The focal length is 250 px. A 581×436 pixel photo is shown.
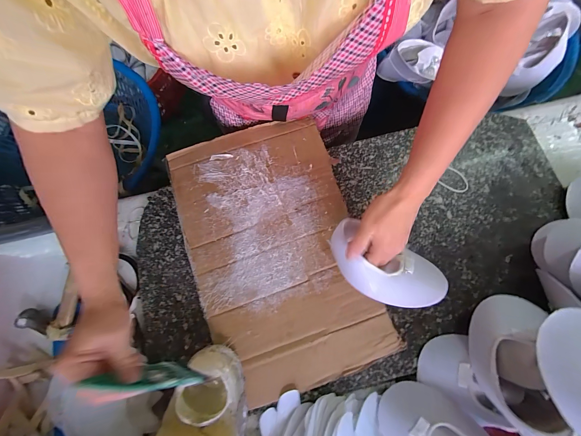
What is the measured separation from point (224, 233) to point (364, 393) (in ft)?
1.09

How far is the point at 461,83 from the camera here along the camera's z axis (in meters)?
0.25

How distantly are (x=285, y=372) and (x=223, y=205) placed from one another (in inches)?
10.83

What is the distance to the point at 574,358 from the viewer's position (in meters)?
0.26

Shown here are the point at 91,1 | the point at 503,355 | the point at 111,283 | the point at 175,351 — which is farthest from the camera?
the point at 175,351

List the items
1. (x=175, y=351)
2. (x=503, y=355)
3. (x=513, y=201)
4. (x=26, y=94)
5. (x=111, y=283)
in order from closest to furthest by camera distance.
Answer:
(x=26, y=94), (x=111, y=283), (x=503, y=355), (x=175, y=351), (x=513, y=201)

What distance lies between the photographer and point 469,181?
1.437ft

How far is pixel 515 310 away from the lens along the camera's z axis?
34.2 centimetres

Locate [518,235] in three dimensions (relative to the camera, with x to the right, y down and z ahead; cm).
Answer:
(37.5, 2.8, 41.5)

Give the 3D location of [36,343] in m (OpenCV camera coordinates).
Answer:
(-0.399, 0.197, 0.394)

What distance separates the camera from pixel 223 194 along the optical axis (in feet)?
1.42

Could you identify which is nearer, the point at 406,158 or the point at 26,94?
the point at 26,94

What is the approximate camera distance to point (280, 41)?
225 mm

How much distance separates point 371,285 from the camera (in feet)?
1.06

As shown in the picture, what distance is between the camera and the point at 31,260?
1.469 ft

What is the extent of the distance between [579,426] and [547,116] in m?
0.51

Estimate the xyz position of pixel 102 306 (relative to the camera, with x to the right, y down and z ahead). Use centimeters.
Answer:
(-19.2, 9.0, 25.7)

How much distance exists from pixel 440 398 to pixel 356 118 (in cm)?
53.0

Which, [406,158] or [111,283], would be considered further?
[406,158]

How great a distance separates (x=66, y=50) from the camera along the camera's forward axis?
0.18 metres

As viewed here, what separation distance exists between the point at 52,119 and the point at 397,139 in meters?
0.48

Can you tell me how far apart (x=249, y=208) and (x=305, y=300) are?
17.4cm

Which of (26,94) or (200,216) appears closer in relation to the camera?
(26,94)
